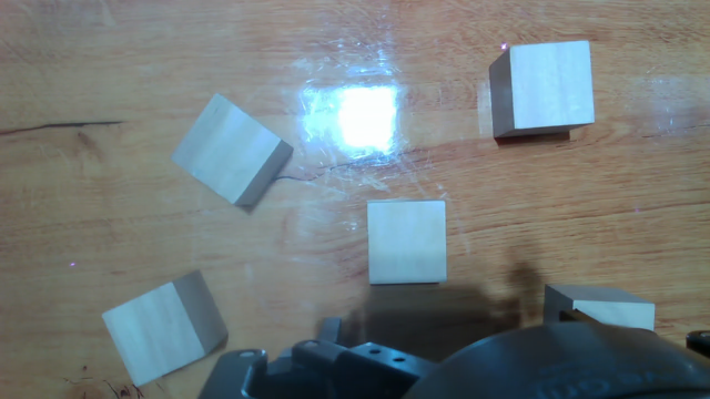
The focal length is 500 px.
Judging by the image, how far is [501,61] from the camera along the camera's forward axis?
1.265 ft

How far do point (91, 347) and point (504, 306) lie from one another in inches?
13.93

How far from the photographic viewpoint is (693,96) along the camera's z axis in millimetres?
425

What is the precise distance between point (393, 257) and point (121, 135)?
0.253 m

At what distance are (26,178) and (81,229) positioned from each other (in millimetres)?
64

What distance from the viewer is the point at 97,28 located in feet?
1.391

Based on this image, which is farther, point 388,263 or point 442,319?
point 442,319

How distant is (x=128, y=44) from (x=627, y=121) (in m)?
0.426

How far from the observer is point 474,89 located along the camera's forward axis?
0.425 m

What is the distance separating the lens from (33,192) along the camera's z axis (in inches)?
16.82

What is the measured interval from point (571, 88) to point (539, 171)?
82mm

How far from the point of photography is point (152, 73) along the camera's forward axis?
0.425 meters

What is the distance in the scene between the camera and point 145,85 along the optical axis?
1.395ft

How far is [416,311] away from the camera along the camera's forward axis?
0.430 metres

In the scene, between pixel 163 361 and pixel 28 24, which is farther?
pixel 28 24

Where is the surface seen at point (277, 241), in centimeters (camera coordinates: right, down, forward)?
(-7.2, 3.4, 42.8)

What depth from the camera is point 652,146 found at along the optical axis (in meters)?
0.426

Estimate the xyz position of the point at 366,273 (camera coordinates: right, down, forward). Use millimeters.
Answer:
(4, 61, 429)

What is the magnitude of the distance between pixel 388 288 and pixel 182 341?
0.552 ft

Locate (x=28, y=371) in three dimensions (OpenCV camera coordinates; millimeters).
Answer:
(-286, 146, 429)
